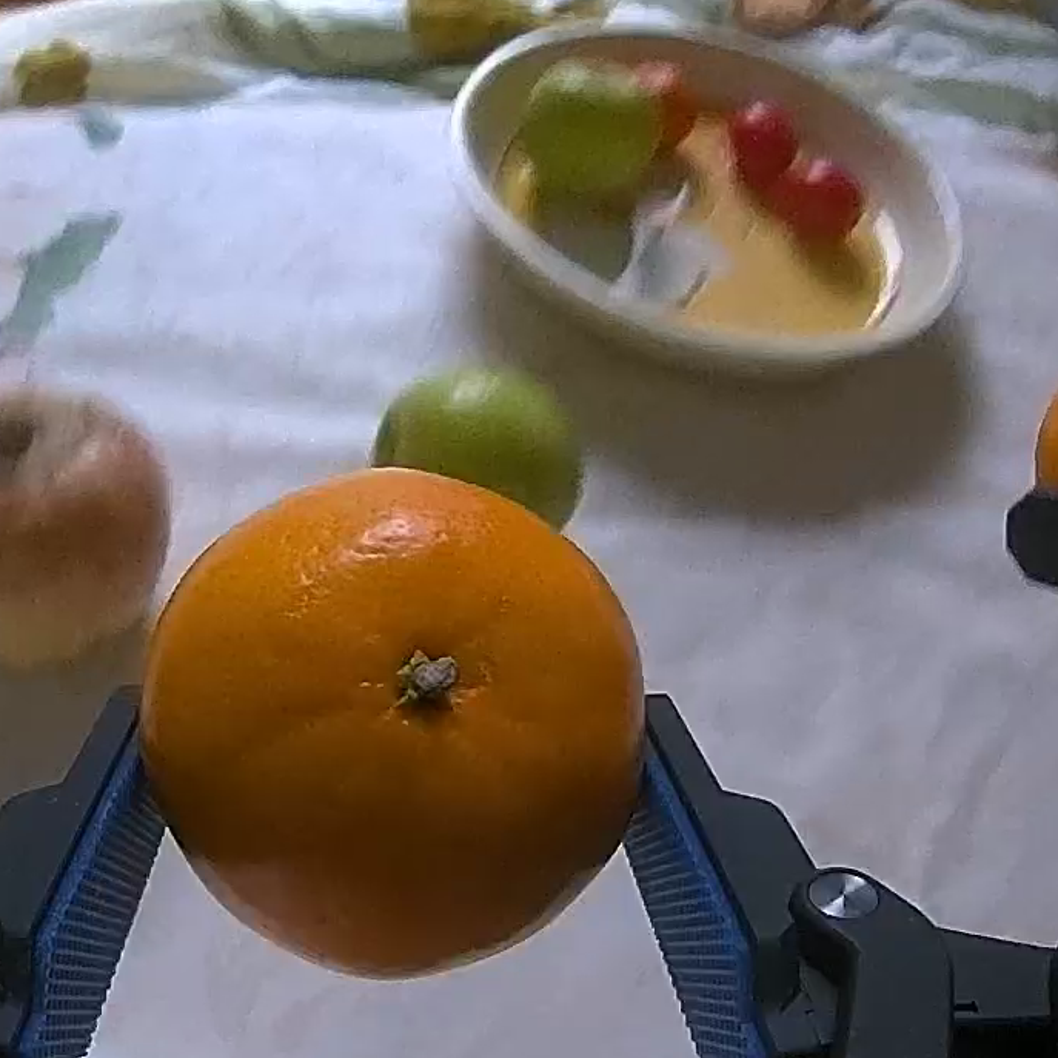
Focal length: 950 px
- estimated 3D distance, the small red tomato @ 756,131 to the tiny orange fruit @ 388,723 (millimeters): 336
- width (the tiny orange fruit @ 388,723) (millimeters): 52
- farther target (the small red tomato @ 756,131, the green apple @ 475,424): small red tomato
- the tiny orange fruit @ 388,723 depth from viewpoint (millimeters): 84
